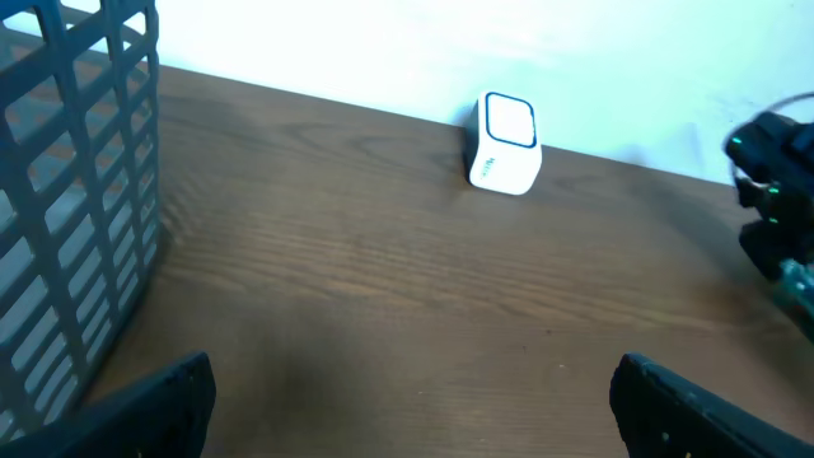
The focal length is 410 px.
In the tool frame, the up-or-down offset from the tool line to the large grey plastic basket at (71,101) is 2 in up.
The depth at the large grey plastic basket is 6 in.
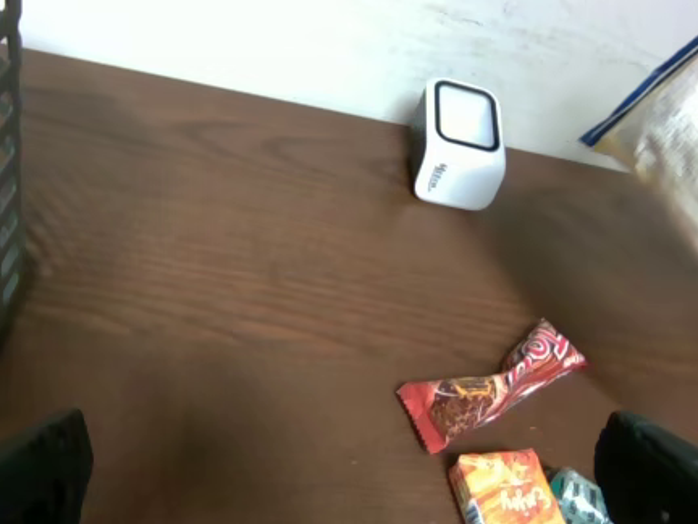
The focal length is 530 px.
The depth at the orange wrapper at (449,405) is 14 in.
